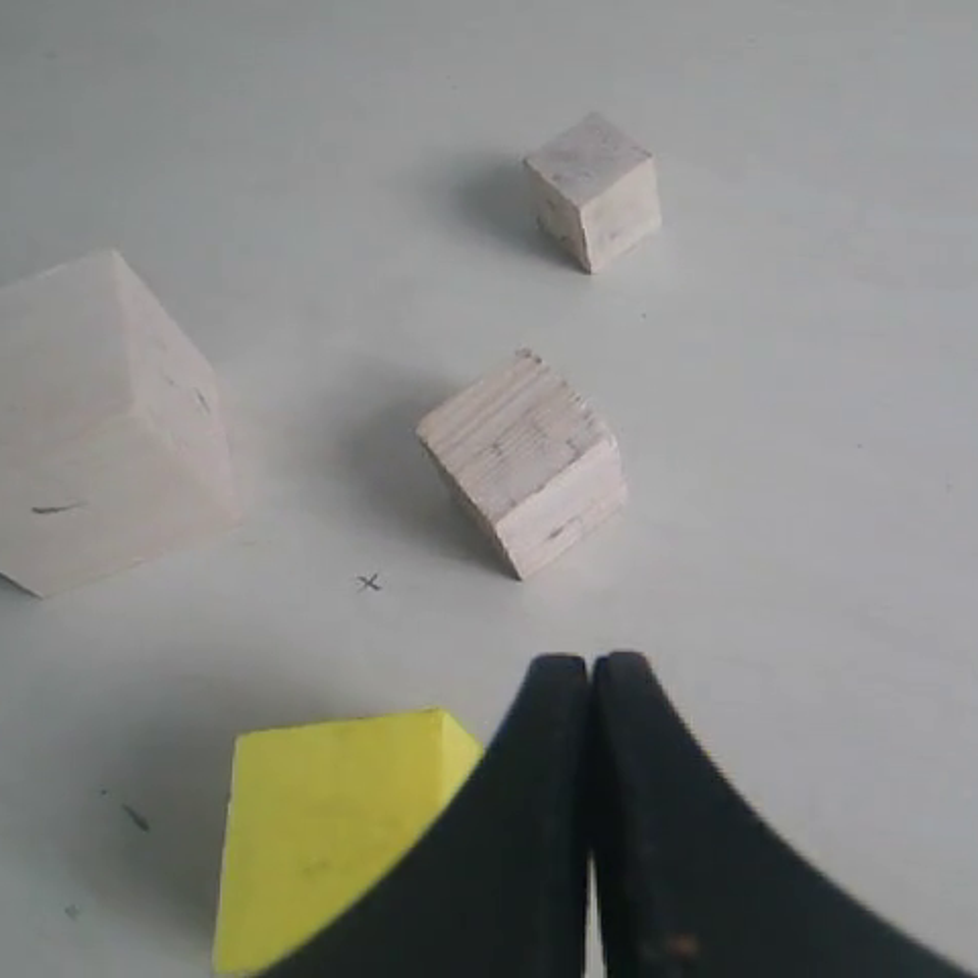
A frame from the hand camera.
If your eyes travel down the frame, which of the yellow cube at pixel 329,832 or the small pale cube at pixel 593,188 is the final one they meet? the yellow cube
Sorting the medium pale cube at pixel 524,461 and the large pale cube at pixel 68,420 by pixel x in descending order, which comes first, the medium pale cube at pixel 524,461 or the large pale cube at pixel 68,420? the medium pale cube
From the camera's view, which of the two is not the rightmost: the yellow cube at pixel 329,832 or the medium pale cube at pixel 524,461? the yellow cube
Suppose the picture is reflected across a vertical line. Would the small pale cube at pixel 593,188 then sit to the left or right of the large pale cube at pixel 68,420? left
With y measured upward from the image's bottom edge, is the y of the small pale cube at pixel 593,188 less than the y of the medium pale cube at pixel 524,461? no
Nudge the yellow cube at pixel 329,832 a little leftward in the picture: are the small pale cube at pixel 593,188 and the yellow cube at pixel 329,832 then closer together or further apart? further apart
